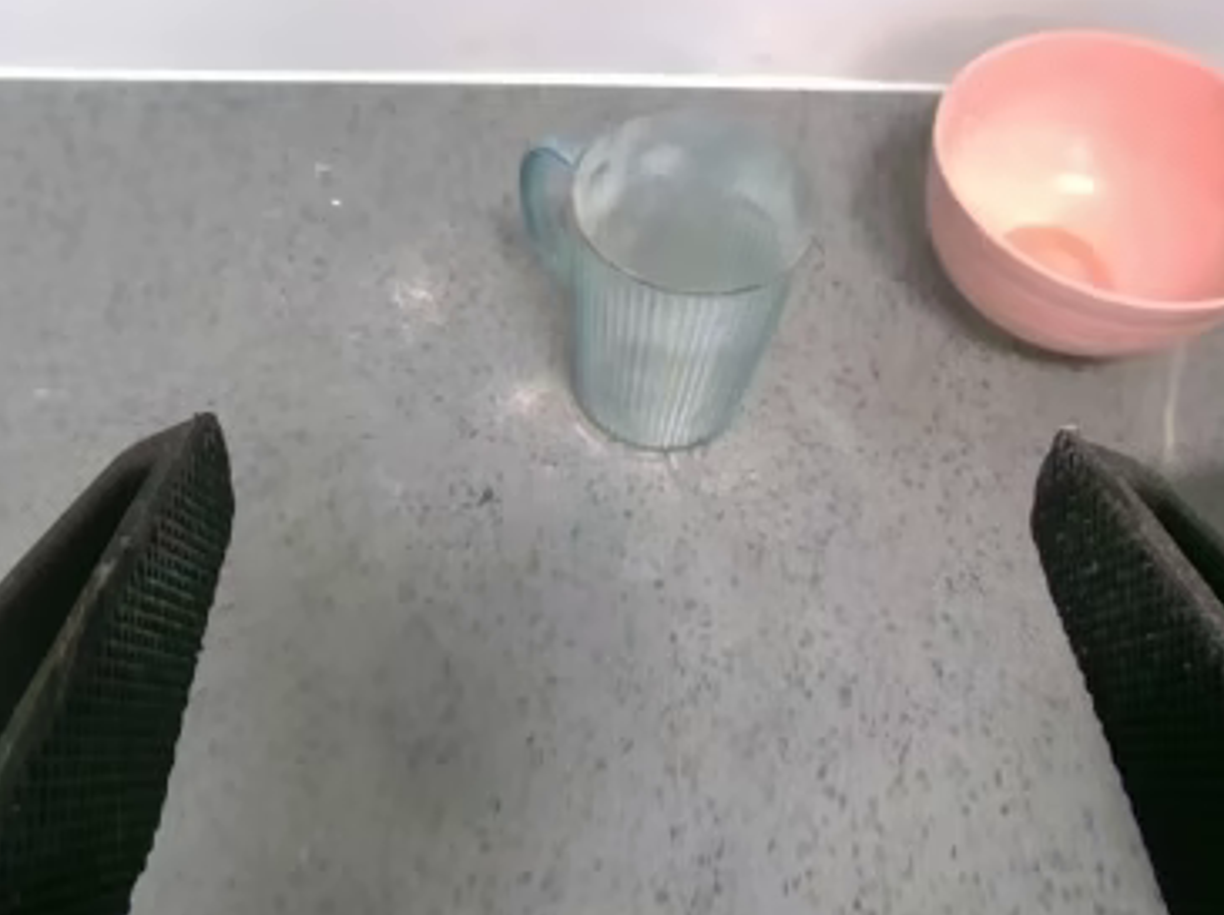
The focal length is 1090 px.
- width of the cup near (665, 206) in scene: 3 in
